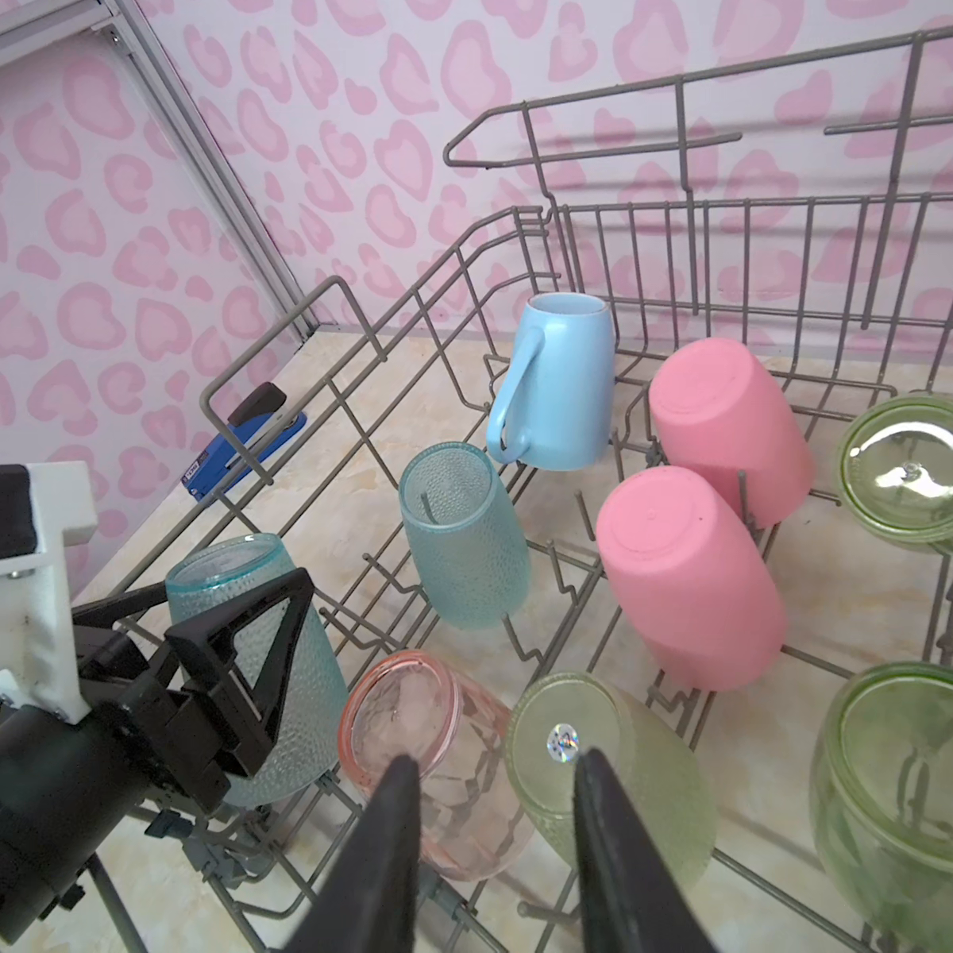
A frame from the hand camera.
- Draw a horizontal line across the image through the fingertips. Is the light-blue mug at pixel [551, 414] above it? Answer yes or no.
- Yes.
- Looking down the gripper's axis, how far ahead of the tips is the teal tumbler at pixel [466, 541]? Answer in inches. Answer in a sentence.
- Looking down the gripper's axis, the fingertips are behind the teal tumbler at pixel [466, 541] by 7.4 inches.
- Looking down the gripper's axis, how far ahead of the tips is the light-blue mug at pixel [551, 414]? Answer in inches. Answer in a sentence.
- Looking down the gripper's axis, the fingertips are behind the light-blue mug at pixel [551, 414] by 11.4 inches.
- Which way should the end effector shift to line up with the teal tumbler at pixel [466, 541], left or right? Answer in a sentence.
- To reach the teal tumbler at pixel [466, 541], the hand has to go left.
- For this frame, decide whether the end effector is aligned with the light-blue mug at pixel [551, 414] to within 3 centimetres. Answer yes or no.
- No.
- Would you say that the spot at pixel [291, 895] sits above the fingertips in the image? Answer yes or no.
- No.
